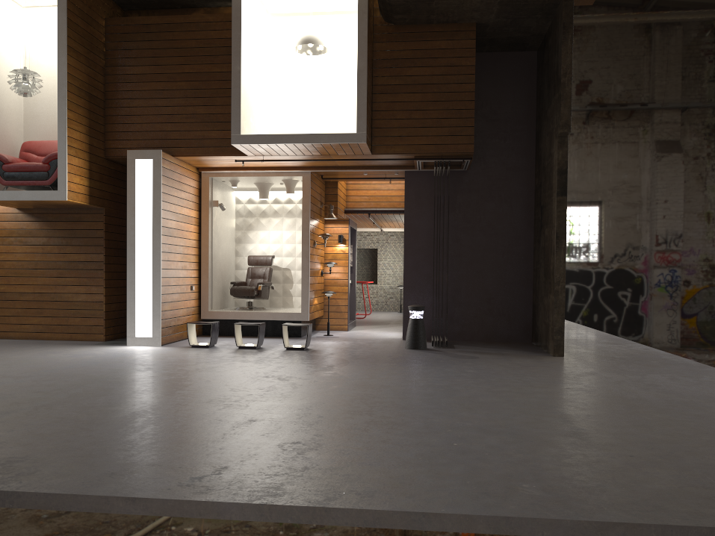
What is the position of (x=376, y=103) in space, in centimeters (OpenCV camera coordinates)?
(29, -259, 1053)

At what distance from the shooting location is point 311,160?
1071cm

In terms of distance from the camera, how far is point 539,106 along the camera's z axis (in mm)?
11349

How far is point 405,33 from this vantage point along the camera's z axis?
10499mm

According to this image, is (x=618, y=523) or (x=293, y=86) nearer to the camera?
(x=618, y=523)

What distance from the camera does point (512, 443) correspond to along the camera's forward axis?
4.56 metres

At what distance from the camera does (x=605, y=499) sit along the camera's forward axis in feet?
11.2

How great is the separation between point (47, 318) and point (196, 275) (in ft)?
8.48

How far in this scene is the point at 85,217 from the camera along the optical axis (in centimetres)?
1102

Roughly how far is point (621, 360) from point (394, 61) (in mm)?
5645

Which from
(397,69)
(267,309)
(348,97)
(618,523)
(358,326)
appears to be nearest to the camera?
(618,523)

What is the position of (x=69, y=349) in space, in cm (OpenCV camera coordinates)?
(-429, 122, 977)

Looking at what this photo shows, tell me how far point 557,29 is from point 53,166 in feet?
25.5

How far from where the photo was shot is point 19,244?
1114 centimetres

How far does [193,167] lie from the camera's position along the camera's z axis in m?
11.8

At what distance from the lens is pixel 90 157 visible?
34.5 feet

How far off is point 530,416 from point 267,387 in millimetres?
2650

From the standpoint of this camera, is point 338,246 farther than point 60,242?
Yes

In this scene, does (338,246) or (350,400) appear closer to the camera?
(350,400)

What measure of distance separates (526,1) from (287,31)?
13.4 feet

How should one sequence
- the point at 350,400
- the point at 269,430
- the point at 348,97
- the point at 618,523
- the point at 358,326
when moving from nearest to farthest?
1. the point at 618,523
2. the point at 269,430
3. the point at 350,400
4. the point at 348,97
5. the point at 358,326

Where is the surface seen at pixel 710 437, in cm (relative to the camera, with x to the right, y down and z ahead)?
(259, 124, 483)

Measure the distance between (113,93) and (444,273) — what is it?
20.9 ft
